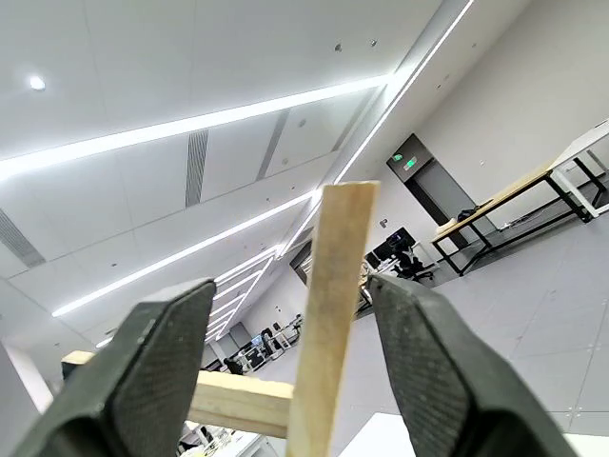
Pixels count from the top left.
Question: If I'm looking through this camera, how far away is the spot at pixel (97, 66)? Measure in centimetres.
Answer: 154.3 centimetres.

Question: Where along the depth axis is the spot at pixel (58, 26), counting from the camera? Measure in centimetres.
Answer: 131.1 centimetres.

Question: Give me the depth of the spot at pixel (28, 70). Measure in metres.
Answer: 1.370 metres.

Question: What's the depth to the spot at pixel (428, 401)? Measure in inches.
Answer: 2.6 inches.

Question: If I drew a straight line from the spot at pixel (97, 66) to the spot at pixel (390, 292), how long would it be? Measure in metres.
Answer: 2.095 metres.

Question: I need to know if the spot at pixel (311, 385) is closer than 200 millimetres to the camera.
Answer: Yes.

